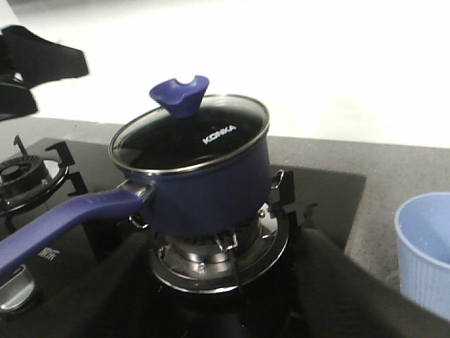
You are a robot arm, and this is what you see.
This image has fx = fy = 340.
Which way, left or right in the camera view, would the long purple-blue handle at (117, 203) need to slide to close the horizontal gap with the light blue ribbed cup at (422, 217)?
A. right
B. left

A. right

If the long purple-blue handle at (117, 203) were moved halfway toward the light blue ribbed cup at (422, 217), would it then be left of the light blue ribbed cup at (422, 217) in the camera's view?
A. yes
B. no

A. yes

